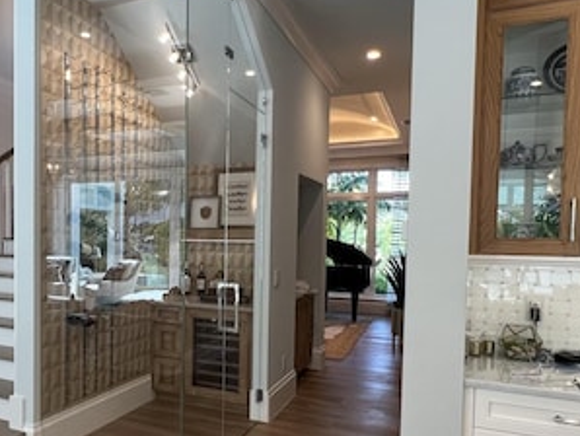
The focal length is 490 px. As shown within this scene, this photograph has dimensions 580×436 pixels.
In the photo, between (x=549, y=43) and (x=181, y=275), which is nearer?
(x=549, y=43)

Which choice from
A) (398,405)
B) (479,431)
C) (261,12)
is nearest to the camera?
(479,431)

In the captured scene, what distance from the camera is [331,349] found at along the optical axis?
20.8 feet

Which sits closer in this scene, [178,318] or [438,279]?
[438,279]

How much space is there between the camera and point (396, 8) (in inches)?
159

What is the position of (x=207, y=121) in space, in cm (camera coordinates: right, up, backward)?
(-69, 75, -388)

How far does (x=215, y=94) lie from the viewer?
3.79 meters

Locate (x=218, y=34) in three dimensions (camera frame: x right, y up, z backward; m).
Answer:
(-0.55, 1.30, -3.55)

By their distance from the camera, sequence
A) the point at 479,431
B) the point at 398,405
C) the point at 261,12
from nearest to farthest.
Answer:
the point at 479,431
the point at 261,12
the point at 398,405

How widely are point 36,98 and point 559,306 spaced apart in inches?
118

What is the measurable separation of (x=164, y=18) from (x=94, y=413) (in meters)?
2.86

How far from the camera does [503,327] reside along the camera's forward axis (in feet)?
8.30

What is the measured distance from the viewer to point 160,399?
388cm

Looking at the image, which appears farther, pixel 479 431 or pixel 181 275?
pixel 181 275

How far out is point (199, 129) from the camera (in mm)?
3873

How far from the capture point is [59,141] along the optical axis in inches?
119

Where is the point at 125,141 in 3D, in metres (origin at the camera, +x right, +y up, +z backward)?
(-1.24, 0.57, -3.51)

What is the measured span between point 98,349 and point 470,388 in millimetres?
2474

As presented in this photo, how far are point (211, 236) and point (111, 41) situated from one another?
1.79 metres

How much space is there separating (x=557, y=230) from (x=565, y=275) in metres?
0.42

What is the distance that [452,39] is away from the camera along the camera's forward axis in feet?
6.66

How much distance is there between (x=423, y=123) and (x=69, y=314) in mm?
2435

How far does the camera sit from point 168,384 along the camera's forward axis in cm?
394
